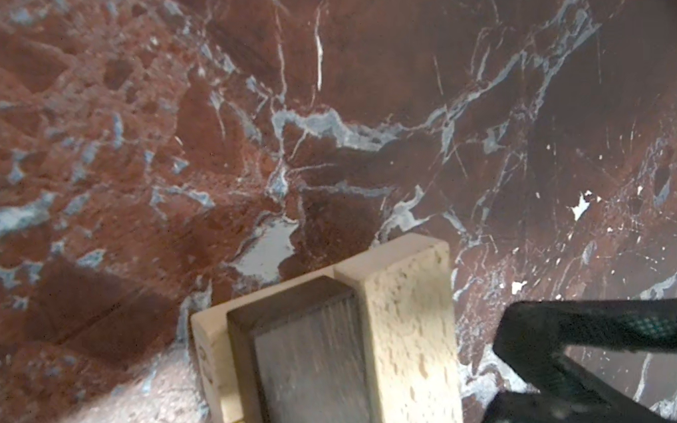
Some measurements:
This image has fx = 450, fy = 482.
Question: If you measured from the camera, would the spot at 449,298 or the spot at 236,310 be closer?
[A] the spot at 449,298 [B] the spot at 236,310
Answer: B

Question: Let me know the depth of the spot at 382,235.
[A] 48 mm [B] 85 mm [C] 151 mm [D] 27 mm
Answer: C

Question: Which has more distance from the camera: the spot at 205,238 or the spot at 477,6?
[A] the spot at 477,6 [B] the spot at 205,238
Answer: A

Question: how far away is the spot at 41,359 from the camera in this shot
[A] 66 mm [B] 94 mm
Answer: B

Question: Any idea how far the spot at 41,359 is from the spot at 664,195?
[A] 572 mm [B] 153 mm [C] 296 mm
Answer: C

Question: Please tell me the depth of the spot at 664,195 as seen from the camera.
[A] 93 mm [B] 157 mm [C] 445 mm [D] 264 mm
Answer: D

